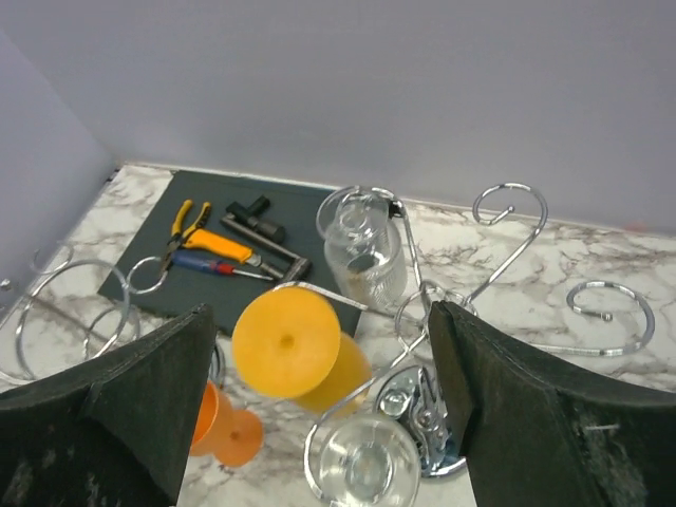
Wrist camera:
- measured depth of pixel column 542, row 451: 2.6 inches
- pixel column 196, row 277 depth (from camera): 26.9 inches
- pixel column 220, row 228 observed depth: 28.6 inches
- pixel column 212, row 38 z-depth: 24.1 inches
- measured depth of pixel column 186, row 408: 4.6 inches
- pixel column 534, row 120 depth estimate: 21.9 inches
